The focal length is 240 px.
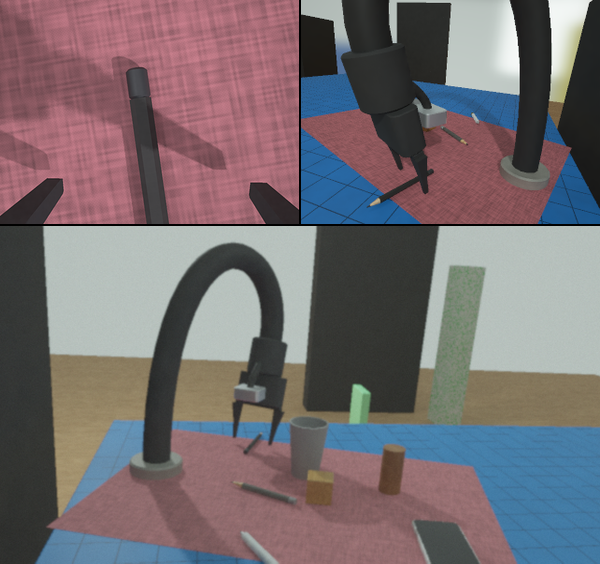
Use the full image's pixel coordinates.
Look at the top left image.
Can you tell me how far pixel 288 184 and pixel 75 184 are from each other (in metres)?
0.093

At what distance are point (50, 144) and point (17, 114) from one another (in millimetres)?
20

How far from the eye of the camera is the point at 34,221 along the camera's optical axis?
0.072 m

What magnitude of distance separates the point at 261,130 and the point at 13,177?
0.364ft

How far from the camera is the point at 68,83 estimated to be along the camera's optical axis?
0.345 feet

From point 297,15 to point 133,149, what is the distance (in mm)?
95

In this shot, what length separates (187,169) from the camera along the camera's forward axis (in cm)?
10.4

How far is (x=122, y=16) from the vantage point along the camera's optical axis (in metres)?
0.106

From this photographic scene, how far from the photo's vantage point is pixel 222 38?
0.345 ft

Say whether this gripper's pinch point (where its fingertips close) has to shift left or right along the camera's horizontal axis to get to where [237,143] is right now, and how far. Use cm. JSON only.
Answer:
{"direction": "right", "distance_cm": 3.7}

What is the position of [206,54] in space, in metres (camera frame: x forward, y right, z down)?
(0.105, 0.025, -0.026)

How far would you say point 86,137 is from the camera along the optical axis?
104mm

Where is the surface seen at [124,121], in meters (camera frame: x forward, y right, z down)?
(0.104, -0.011, 0.004)

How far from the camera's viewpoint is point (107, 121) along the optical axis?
4.11 inches

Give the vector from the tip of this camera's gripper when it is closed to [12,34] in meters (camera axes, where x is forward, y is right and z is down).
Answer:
(0.013, -0.064, -0.065)

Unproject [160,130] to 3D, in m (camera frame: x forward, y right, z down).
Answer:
(0.104, 0.005, 0.008)

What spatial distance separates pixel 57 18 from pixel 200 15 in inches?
2.54

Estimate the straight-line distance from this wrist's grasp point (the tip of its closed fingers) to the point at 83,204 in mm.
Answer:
35

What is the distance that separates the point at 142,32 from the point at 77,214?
0.279ft

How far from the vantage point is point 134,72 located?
0.314 ft

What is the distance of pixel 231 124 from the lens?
0.341ft
